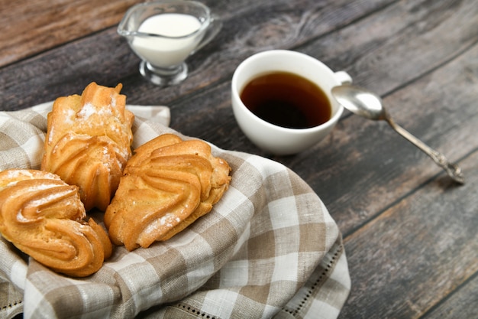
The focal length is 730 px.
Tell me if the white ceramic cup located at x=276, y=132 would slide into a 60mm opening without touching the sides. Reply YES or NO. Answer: NO
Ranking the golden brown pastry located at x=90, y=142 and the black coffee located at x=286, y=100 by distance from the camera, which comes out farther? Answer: The more distant is the black coffee.
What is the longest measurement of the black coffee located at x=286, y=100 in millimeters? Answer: My estimate is 71mm.
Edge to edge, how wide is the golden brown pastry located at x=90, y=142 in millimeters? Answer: The golden brown pastry located at x=90, y=142: about 55mm.
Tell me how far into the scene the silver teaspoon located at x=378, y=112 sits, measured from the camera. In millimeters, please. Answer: Roughly 575mm.
